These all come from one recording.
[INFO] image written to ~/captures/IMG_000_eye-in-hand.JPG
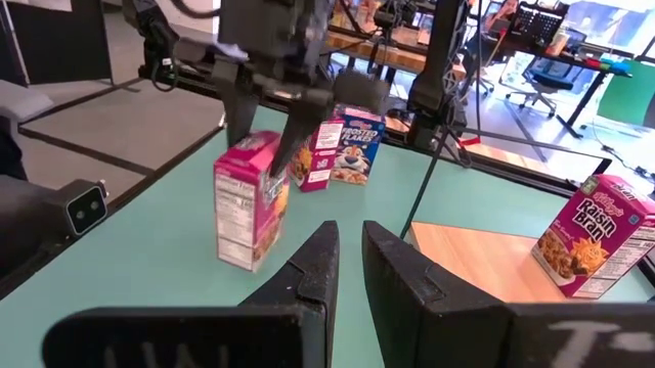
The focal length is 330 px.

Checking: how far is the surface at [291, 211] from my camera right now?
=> Roughly 46 centimetres
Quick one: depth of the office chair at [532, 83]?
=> Roughly 275 centimetres
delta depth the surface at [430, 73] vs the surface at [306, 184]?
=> Roughly 8 centimetres
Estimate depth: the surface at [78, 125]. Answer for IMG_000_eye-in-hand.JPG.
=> Roughly 185 centimetres
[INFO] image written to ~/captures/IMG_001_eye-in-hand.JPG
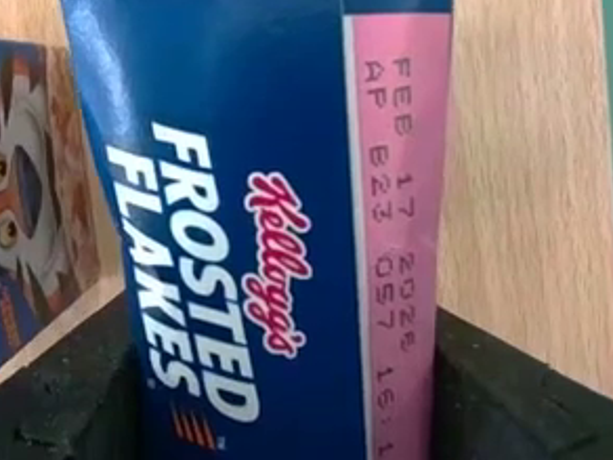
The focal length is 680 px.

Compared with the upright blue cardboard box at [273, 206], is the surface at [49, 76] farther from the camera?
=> Yes
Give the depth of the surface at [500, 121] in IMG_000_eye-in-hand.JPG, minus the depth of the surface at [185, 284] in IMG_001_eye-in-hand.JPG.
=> 252 centimetres
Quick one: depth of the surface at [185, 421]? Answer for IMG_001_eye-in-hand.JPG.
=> Roughly 7 centimetres
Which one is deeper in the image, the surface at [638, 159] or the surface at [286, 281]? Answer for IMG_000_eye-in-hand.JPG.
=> The surface at [638, 159]
